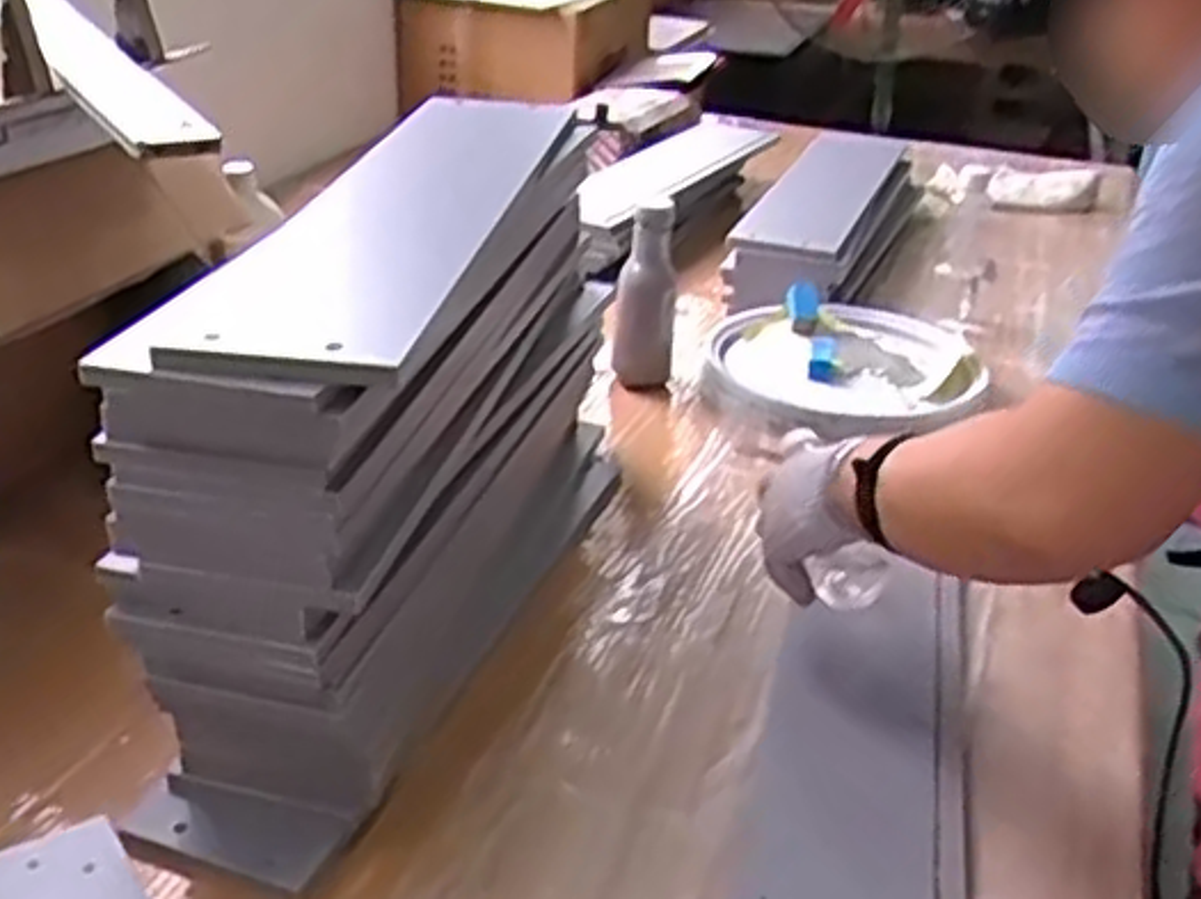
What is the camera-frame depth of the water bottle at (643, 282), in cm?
137.9
